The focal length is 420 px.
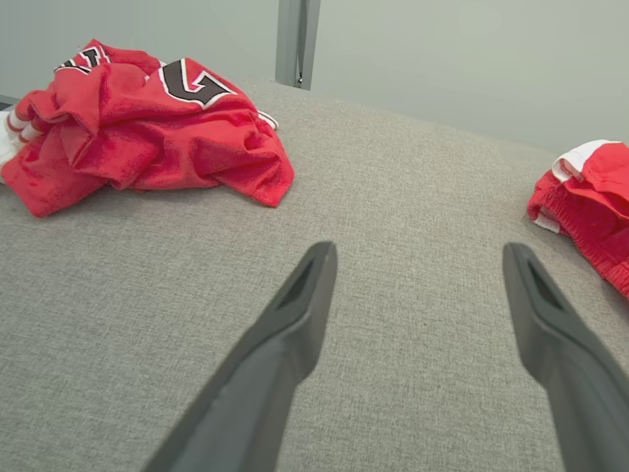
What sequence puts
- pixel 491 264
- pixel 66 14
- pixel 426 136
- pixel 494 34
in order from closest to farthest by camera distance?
1. pixel 491 264
2. pixel 426 136
3. pixel 494 34
4. pixel 66 14

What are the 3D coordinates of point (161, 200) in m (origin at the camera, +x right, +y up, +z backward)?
(-0.093, 0.022, -0.283)

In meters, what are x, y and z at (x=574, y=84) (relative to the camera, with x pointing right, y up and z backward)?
(0.440, 0.263, -0.631)

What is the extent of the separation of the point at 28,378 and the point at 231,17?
659 millimetres

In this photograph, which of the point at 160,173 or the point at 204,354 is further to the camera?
the point at 160,173

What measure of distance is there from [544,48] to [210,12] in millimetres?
552

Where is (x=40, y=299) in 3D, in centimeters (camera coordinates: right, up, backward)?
(-13.3, -3.1, -23.2)

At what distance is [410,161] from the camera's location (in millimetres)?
354

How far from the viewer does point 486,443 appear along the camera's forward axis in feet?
0.609

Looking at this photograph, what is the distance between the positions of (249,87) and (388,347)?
0.345 metres

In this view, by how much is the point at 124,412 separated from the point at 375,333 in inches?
4.67

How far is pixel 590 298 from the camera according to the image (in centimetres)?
24.3

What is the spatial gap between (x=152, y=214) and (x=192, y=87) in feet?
0.318

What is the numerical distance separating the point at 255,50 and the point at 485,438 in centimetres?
71.4

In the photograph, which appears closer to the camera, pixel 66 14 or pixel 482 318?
pixel 482 318

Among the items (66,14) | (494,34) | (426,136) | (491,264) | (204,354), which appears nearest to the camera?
(204,354)

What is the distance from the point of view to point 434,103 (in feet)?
2.361

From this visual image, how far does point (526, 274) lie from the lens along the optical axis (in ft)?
0.270

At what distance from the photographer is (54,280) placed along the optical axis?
239 mm

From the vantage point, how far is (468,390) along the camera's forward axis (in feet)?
0.660

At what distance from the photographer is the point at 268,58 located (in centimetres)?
74.1

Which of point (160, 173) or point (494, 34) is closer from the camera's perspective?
point (160, 173)

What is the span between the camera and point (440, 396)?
19.9 cm
